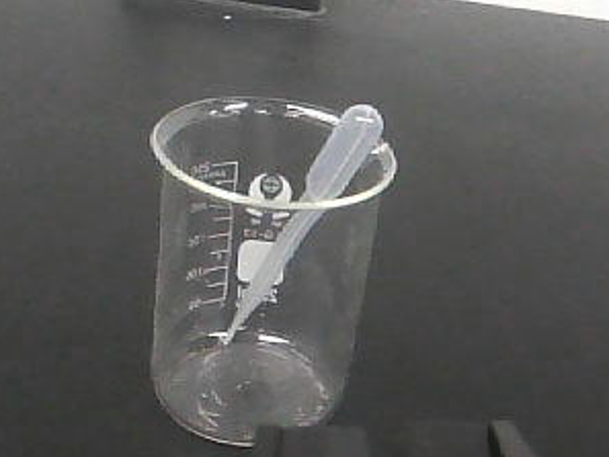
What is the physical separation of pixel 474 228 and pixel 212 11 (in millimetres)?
323

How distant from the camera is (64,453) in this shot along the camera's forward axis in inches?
12.55

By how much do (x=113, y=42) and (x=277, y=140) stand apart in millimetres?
326

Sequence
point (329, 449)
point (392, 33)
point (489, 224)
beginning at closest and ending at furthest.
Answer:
point (329, 449), point (489, 224), point (392, 33)

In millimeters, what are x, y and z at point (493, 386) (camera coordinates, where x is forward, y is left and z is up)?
(372, -70, -59)

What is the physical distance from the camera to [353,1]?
788mm

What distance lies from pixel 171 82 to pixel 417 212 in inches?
7.40

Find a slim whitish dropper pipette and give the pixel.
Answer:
[343, 152]

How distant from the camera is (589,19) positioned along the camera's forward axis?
32.56 inches

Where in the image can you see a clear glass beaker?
[265, 285]

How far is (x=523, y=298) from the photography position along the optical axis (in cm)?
43.0

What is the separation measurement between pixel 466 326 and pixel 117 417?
14.5 centimetres

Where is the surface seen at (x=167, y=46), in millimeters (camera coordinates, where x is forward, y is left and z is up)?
(652, 86, 116)

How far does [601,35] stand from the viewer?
31.11 inches

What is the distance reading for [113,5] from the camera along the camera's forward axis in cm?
70.7

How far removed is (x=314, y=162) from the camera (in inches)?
12.53

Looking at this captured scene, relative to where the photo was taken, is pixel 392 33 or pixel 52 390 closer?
pixel 52 390

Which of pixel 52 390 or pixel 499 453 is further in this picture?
pixel 52 390

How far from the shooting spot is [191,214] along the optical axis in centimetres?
29.4
